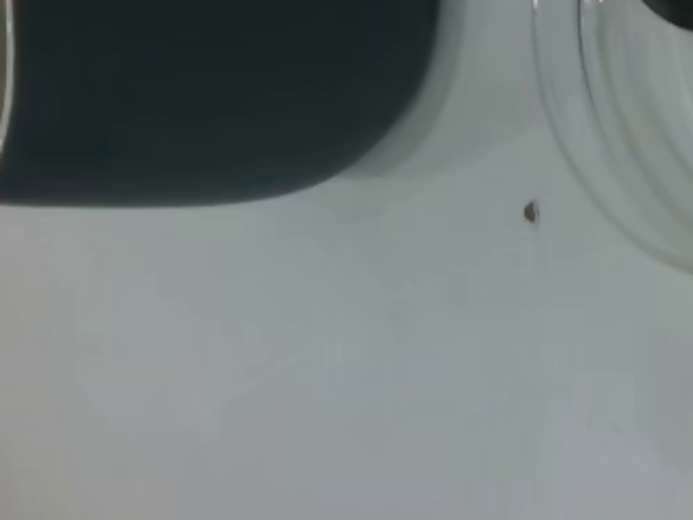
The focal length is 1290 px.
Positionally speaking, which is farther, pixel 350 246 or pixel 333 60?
pixel 350 246

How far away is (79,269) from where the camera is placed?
42.5 cm

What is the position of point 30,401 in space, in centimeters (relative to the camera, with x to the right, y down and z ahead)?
(-11.2, 5.0, 48.0)

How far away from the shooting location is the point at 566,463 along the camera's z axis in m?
0.246

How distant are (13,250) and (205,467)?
0.466 feet

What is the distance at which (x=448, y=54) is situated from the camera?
25.5 centimetres

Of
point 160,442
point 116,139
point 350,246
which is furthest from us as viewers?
point 160,442

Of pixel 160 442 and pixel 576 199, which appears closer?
pixel 576 199

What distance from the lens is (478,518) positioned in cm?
27.1

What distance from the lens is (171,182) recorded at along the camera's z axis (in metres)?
0.246

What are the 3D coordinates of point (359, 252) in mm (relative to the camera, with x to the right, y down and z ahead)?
(3, -2, 292)

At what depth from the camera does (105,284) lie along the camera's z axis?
1.347 ft

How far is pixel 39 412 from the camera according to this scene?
1.560 feet

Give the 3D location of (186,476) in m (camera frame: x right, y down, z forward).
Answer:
(-0.046, 0.062, 0.383)

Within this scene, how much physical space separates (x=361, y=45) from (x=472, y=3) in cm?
2.3

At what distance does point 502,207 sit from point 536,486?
55mm

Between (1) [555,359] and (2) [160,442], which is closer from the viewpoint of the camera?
(1) [555,359]

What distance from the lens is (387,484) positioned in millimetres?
298

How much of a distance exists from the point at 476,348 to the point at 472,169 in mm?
37

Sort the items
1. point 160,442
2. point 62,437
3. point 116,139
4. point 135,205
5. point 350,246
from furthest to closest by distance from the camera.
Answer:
point 62,437
point 160,442
point 350,246
point 135,205
point 116,139

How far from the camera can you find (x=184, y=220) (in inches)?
14.19

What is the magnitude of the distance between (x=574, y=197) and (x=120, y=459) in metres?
0.232
